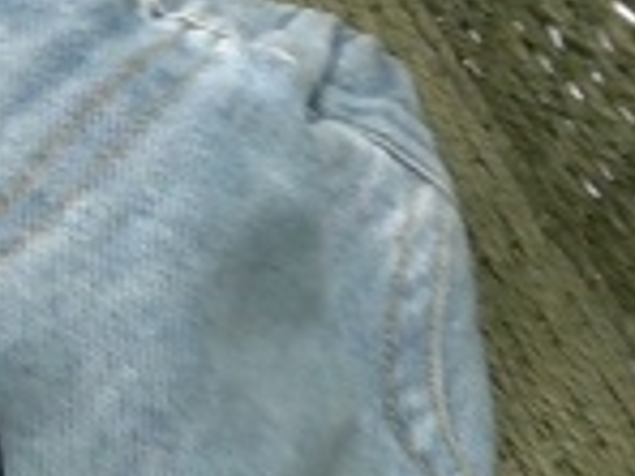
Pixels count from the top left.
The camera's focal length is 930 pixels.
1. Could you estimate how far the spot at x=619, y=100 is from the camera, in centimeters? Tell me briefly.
Seen from the camera, the spot at x=619, y=100 lies at a depth of 18.5 cm.
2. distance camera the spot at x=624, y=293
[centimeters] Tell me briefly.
Relative to the camera, the spot at x=624, y=293 sits at a depth of 21.0 cm.
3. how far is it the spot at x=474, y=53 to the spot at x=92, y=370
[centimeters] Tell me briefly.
The distance separating the spot at x=474, y=53 and the spot at x=92, y=370 is roughly 16.4 cm.
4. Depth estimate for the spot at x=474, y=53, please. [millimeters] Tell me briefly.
Along the camera's viewing axis, the spot at x=474, y=53 is 234 mm out.
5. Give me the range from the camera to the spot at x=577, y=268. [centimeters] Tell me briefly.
The spot at x=577, y=268 lies at roughly 21.7 cm from the camera.
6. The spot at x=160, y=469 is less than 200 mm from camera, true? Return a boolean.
True
